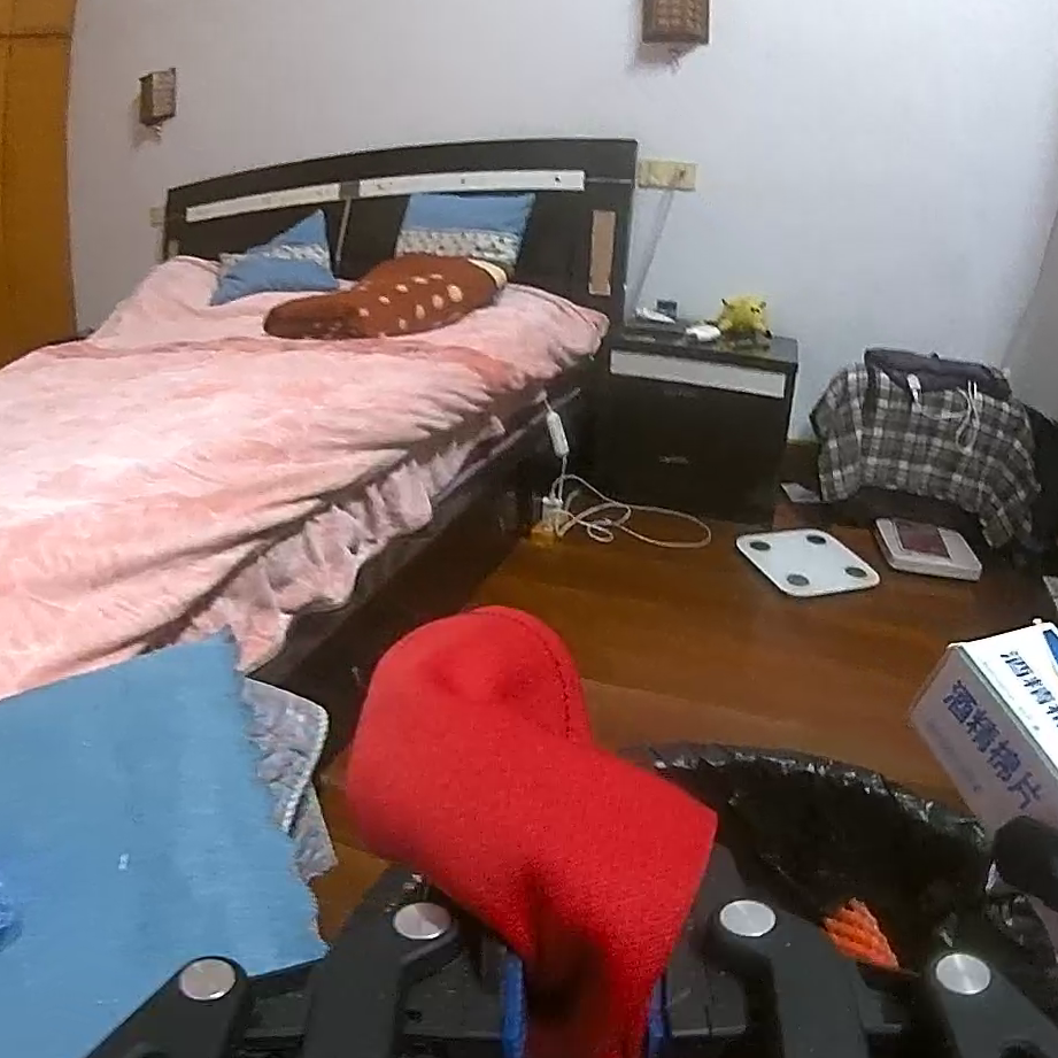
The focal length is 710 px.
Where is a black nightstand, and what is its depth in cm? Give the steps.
Position in the image: (696, 408)
Edges: (588, 402), (785, 435)
Span in the image = √((785 - 588)² + (435 - 402)²) = 200 px
Real span ≈ 52.3 cm
Depth = focal length · real span / span in the image = 710 · 52.3 / 200 = 185.7 cm
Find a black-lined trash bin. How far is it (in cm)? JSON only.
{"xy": [857, 798], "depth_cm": 35.8}
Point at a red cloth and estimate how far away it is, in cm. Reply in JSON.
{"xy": [524, 810], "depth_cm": 8.6}
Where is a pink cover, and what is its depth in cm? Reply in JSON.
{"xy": [122, 465], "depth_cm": 74.3}
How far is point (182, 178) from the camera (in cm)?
216.7
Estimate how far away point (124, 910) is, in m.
0.280
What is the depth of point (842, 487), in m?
1.805
